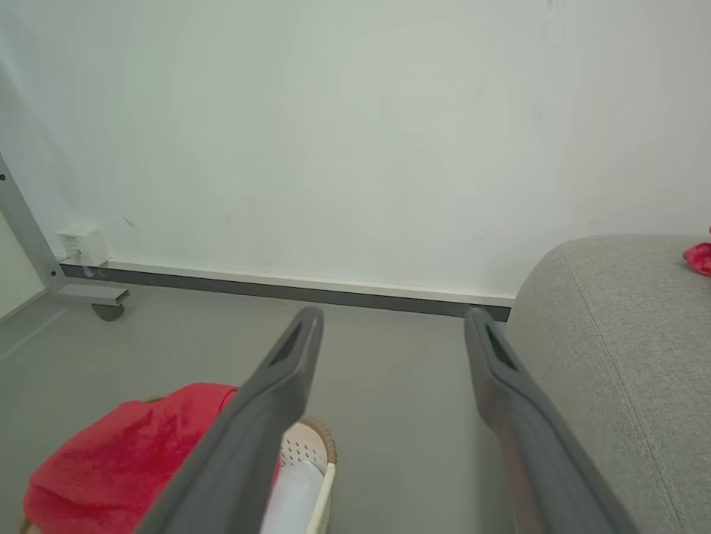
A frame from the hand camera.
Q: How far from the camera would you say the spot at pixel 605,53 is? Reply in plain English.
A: Roughly 517 mm from the viewpoint.
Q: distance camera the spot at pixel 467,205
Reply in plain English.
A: Approximately 693 mm.
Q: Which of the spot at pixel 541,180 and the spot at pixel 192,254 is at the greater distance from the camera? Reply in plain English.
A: I think the spot at pixel 192,254.
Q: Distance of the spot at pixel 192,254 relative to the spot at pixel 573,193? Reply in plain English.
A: Looks like 863 mm.
